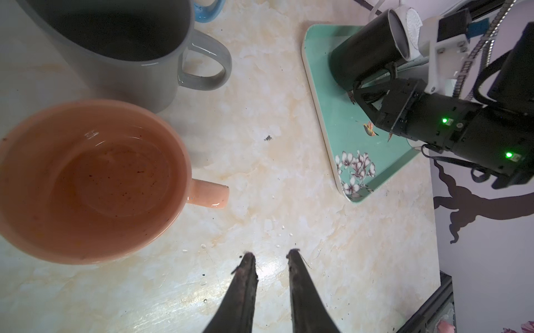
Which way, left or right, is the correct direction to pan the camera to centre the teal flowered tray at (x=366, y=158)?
Right.

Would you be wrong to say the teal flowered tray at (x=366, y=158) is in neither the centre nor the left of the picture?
No.

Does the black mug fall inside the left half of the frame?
No.

